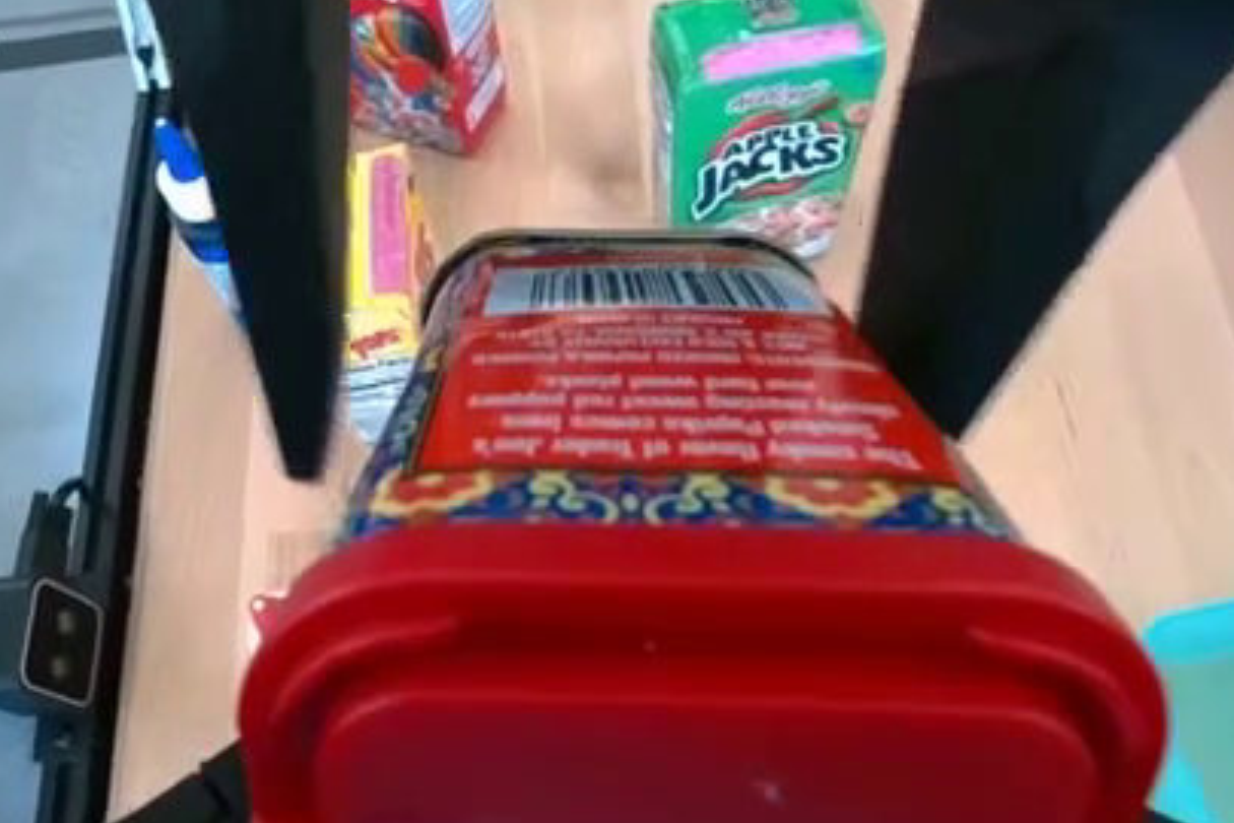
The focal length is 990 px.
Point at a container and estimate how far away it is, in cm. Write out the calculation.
Position in the image: (699, 726)
Edges: (257, 656), (1144, 656)
Span in pixels = 1144 - 257 = 887 px
True span ~ 4.3 cm
Distance = focal length * true span / span in pixels = 990 * 4.3 / 887 = 4.8 cm
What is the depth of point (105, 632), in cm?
41.2
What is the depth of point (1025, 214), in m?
0.091
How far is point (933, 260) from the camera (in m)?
0.099
